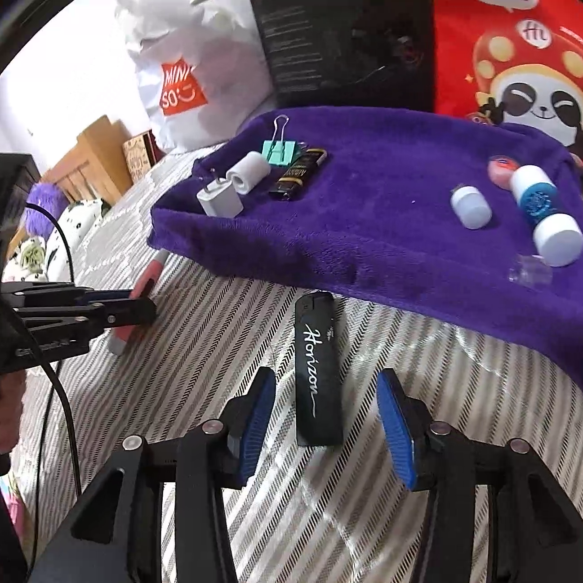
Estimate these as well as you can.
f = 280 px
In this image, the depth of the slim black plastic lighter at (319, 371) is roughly 5.0 inches.
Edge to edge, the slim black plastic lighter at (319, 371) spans 0.9 inches.
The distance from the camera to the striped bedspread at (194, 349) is 6.2 inches.
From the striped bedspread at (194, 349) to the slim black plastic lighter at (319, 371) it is 3.3 inches.
